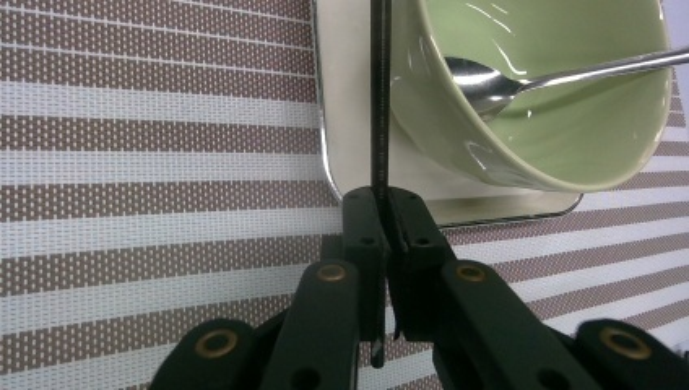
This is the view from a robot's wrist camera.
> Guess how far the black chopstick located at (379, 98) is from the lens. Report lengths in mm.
96 millimetres
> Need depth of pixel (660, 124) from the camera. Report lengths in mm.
134 millimetres
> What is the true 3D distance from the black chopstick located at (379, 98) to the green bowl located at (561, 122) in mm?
116 millimetres
